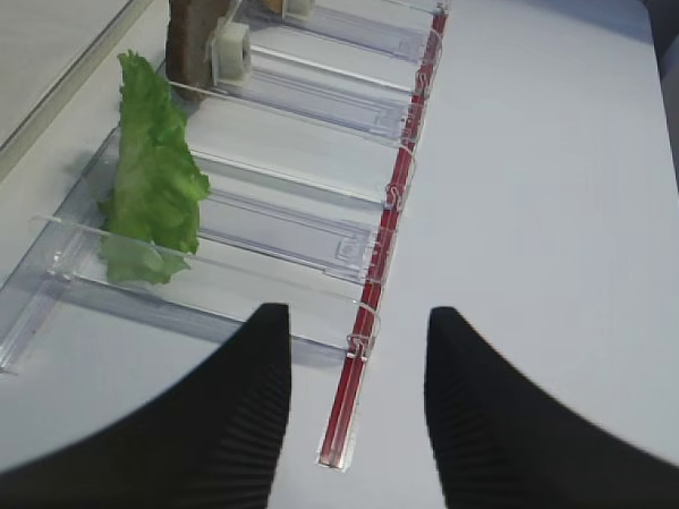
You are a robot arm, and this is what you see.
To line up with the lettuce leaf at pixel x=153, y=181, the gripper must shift left.
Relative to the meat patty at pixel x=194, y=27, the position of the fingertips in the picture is lower.
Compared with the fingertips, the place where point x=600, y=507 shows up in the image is lower.
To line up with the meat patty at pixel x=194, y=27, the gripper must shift left.
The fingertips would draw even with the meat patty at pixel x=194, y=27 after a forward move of 242 mm.
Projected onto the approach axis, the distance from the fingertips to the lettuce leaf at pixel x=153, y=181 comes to 148 mm.
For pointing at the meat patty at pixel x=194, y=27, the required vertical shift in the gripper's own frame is up.
